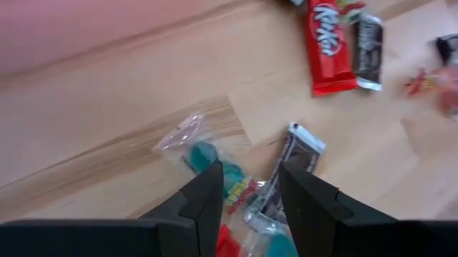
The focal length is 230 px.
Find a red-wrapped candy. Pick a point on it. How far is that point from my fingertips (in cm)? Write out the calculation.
Where the fingertips would meet: pixel (252, 170), depth: about 11.0 cm
Red-wrapped candy: pixel (334, 77), depth: about 18.0 cm
Forward = object depth - fingertip depth = 18.0 - 11.0 = 7.0 cm
Right of the fingertips: about 7.1 cm
Down from the fingertips: about -6.1 cm
Distance = sqrt(forward^2 + right^2 + down^2) = sqrt(7.0^2 + 7.1^2 + (-6.1)^2) = 11.7 cm
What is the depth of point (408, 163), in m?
0.20
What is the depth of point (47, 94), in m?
0.13
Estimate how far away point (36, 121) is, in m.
0.13
